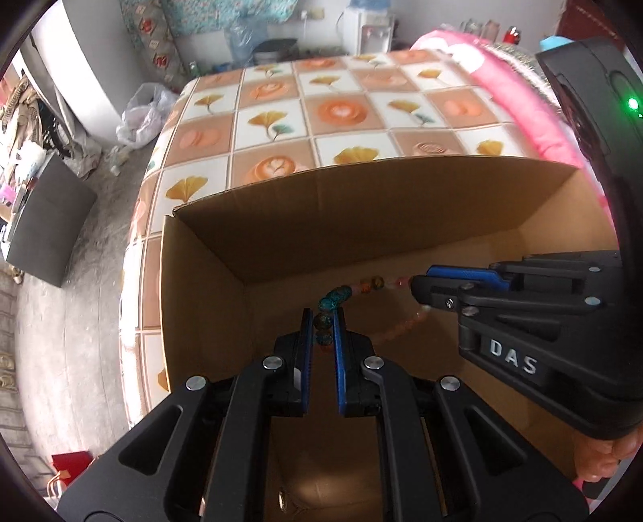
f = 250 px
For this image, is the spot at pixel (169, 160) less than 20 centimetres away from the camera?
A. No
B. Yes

A.

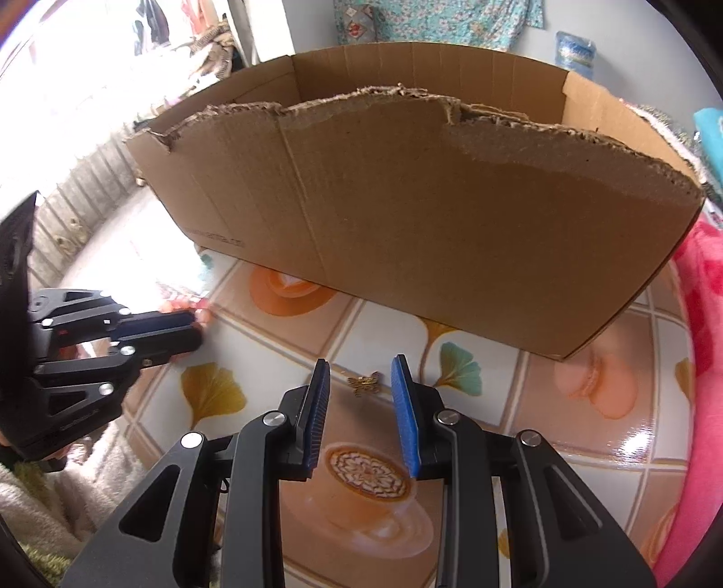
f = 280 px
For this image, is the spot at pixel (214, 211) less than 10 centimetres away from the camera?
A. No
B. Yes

A.

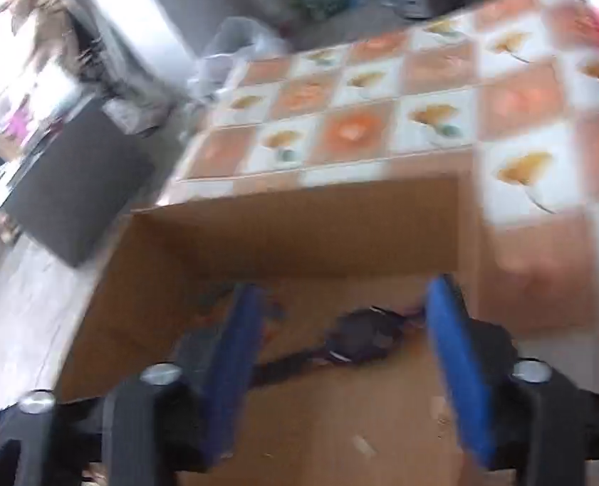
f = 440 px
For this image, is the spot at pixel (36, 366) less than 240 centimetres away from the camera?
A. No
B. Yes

B.

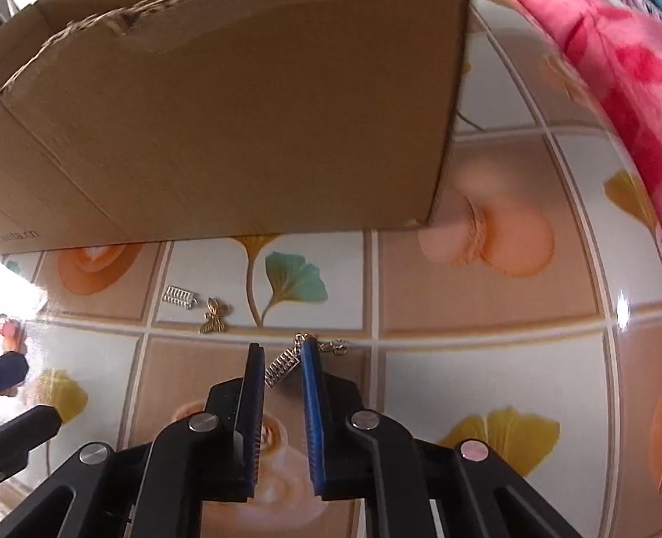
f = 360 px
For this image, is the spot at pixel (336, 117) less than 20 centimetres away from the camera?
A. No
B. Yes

B.

